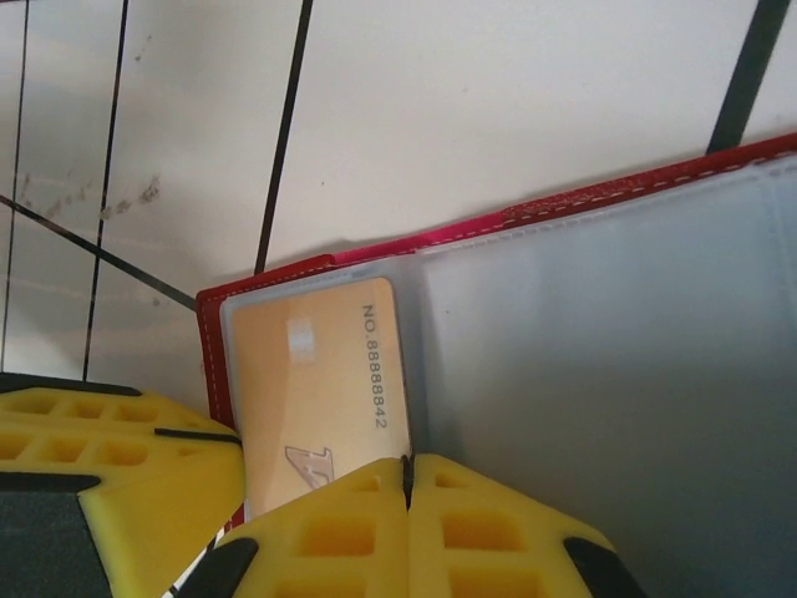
How much space is there between your fingertips and the gold card in cm? A rough figure will do.
Answer:
3 centimeters
